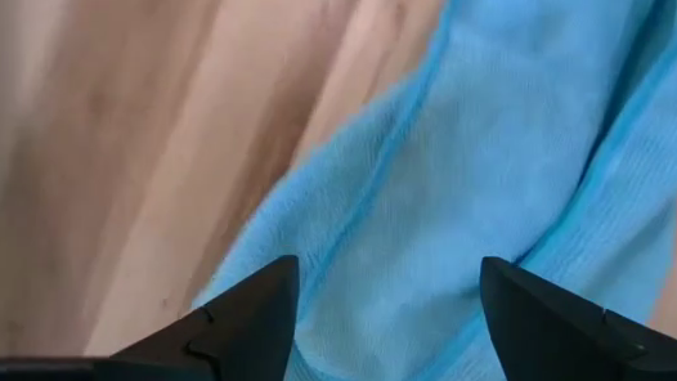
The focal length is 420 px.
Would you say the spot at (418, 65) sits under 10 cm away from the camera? No.
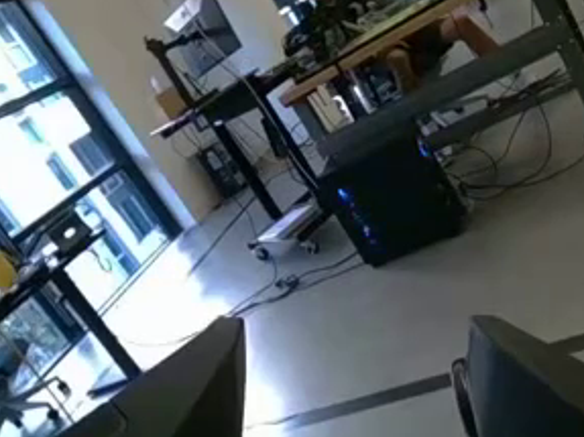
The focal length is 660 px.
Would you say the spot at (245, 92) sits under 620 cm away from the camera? Yes.
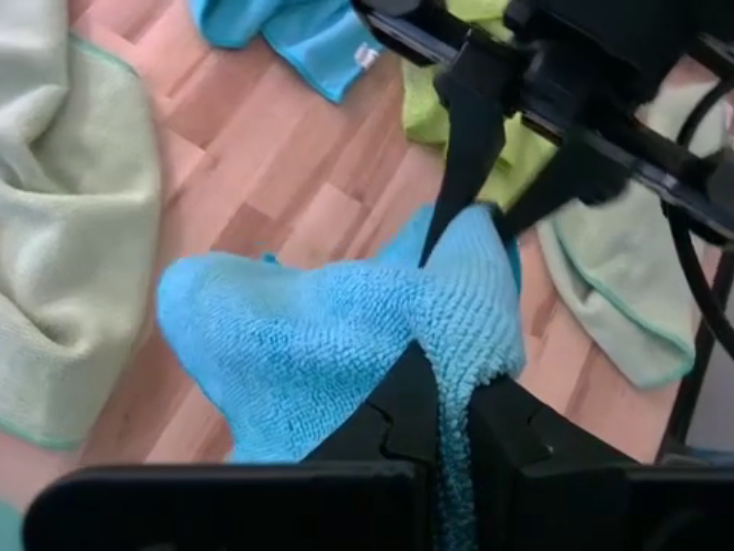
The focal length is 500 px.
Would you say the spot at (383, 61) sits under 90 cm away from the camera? Yes.
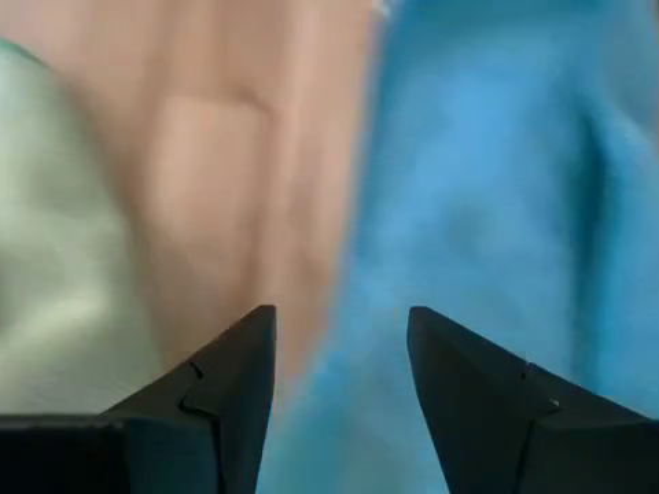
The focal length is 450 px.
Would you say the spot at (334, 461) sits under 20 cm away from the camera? Yes.
